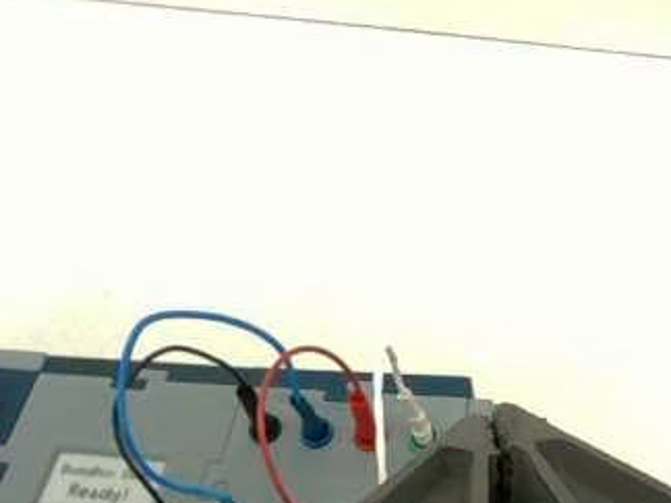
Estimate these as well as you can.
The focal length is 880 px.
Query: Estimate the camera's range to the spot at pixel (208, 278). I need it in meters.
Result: About 0.544 meters.
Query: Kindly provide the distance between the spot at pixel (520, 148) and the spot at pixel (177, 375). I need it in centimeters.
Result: Somewhere around 28.0 centimeters.
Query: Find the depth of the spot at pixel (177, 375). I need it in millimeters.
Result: I'd estimate 400 millimeters.
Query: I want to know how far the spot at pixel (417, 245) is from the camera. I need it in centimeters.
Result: The depth is 52.9 centimeters.
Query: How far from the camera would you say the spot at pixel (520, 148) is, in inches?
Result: The depth is 22.2 inches.
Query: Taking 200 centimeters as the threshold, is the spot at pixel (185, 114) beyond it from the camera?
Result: No
